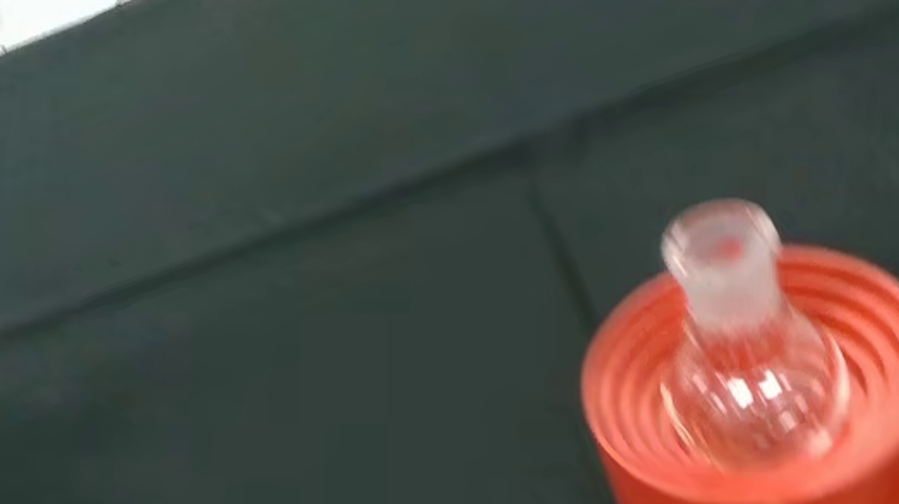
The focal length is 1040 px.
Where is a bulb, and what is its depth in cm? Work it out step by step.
Location: (754, 388)
Endpoints: (755, 206), (755, 467)
Apparent size = 467 − 206 = 261 px
True size ≈ 7.0 cm
Distance from the camera = focal length × true size / apparent size = 1040 × 7.0 / 261 = 27.9 cm
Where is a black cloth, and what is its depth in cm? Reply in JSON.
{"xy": [307, 240], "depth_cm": 47.0}
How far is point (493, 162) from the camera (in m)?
0.472
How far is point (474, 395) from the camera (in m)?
0.378
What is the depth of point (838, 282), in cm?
30.1
